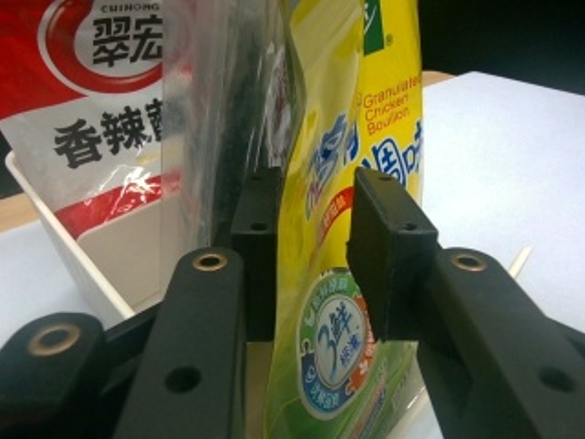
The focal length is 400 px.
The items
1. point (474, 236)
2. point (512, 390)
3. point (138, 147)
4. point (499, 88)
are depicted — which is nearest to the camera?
point (512, 390)

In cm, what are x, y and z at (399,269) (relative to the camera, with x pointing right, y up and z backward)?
(2.1, -1.0, -8.0)

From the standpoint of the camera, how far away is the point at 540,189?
353mm

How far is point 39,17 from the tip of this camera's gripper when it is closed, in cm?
18.1

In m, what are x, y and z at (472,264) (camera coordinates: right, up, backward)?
(0.035, -0.009, -0.077)

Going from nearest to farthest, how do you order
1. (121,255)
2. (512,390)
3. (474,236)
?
(512,390) → (121,255) → (474,236)

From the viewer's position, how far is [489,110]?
0.52m

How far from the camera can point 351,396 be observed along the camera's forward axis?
0.12m

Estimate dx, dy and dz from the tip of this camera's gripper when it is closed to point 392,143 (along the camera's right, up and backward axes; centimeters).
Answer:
(2.9, 2.1, -2.6)

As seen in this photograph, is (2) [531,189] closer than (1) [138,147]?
No

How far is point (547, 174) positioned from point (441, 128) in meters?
0.13

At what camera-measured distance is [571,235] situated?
29.7 centimetres

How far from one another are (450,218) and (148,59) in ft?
0.81

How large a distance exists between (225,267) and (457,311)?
41mm

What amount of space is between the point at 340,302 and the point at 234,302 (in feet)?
0.15

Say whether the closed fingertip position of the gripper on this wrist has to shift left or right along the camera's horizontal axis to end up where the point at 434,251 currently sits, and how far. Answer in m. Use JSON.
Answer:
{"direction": "right", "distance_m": 0.024}

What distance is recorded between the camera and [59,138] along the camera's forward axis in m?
0.22

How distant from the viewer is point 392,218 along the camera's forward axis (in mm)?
81

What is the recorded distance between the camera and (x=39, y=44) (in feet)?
0.65

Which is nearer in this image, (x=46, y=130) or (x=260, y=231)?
(x=260, y=231)

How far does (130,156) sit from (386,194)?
20.5 cm

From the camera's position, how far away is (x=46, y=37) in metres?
0.20

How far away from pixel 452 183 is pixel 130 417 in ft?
1.18

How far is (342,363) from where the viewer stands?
0.12 meters

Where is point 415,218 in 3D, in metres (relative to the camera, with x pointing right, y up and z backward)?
(0.025, 0.000, -0.082)

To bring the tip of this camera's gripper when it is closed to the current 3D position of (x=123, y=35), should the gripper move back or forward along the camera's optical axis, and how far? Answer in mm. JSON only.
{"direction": "forward", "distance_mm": 115}

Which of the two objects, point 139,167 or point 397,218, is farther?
point 139,167
